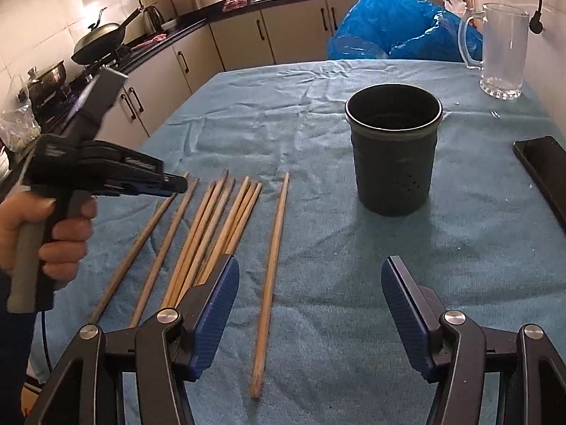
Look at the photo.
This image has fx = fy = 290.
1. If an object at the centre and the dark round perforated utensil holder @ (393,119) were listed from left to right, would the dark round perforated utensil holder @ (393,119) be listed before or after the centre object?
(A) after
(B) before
(A) after
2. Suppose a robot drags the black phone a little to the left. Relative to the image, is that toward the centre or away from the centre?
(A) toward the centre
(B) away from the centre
(A) toward the centre
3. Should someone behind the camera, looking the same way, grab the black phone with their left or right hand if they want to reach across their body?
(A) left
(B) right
(A) left
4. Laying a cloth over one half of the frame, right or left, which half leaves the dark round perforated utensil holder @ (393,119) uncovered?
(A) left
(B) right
(A) left
